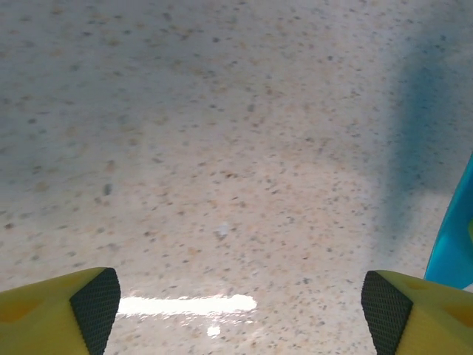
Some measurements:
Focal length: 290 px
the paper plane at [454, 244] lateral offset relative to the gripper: 12 cm right
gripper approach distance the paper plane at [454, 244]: 6 cm
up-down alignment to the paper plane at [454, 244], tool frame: 4 cm down
